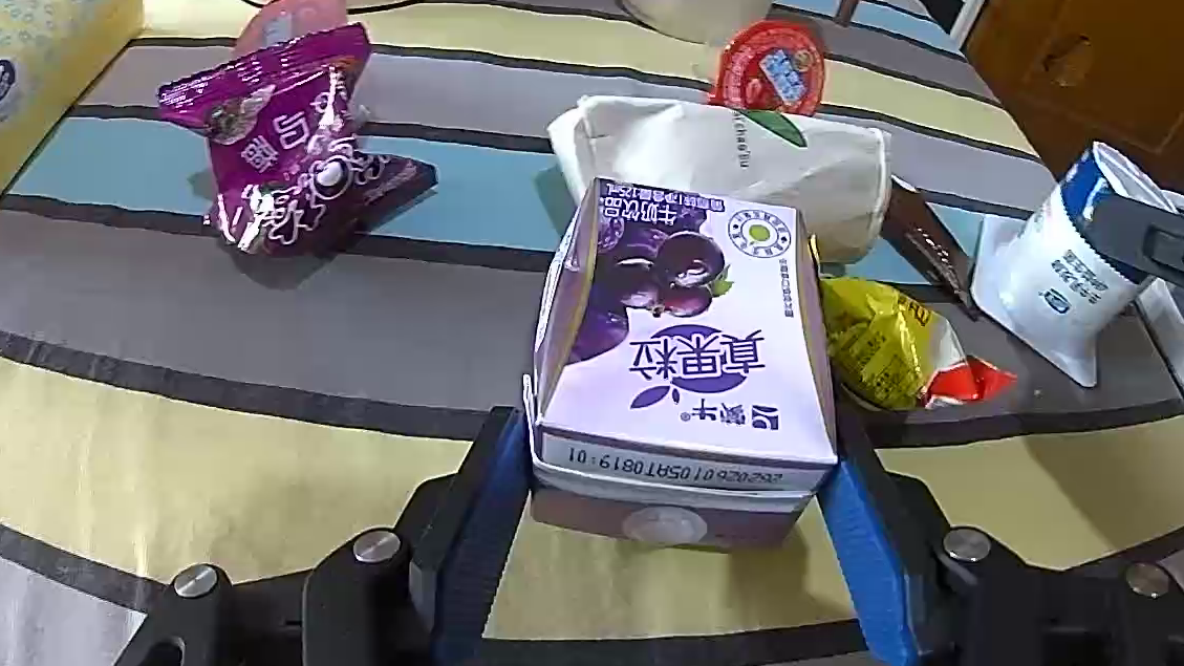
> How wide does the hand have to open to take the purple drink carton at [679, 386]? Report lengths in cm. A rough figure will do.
5cm
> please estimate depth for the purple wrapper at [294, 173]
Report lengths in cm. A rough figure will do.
14cm
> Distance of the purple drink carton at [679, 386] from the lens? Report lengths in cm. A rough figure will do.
11cm
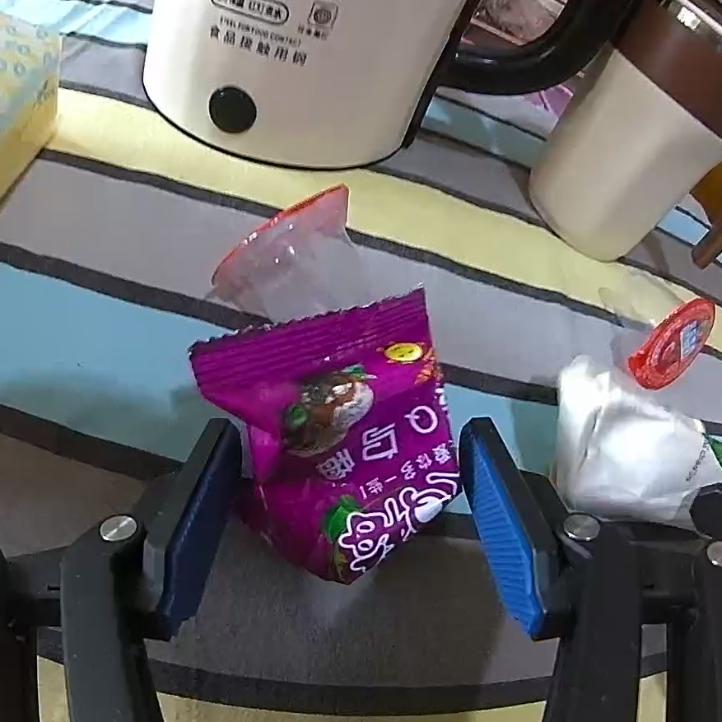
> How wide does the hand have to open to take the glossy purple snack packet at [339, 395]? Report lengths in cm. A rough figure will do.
4cm
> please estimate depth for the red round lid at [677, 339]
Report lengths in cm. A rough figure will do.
18cm
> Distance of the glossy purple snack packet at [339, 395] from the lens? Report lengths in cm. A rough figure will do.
10cm
